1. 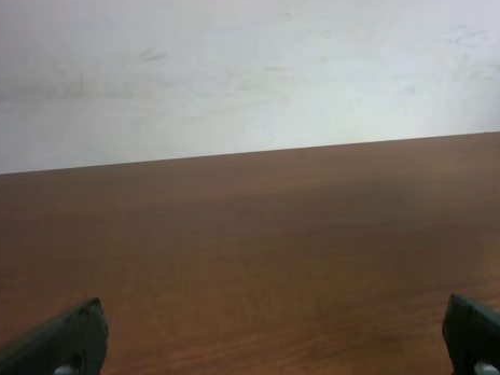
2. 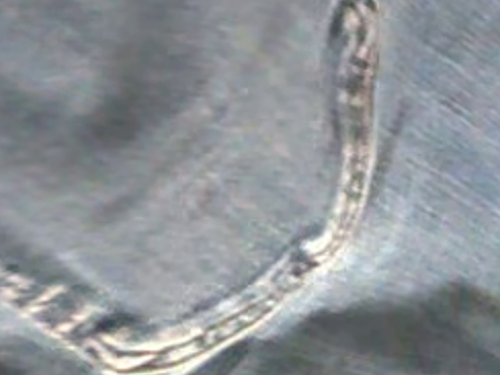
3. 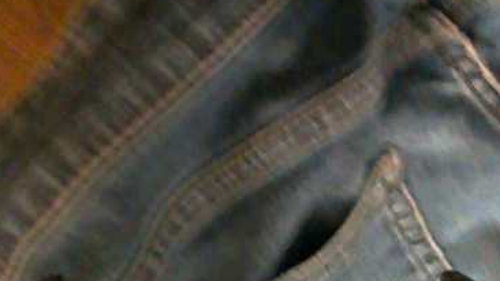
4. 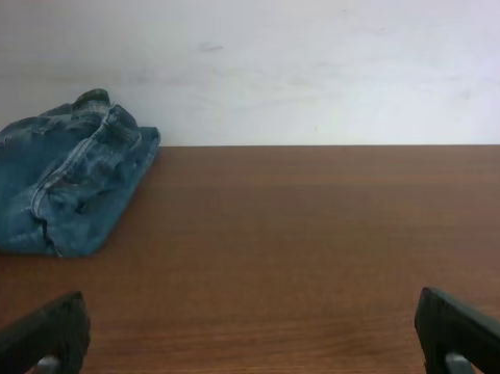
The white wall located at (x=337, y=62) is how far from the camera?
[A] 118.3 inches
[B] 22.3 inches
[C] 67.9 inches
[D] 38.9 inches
B
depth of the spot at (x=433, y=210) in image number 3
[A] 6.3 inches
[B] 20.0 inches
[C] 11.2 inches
A
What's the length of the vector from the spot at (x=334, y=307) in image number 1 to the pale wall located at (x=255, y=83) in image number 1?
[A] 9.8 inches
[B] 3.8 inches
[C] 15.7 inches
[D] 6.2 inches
C
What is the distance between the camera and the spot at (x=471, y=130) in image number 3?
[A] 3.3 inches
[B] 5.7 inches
B
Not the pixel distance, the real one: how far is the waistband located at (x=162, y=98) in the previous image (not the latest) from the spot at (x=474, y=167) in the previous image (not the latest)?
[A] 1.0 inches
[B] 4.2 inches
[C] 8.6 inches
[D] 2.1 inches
B
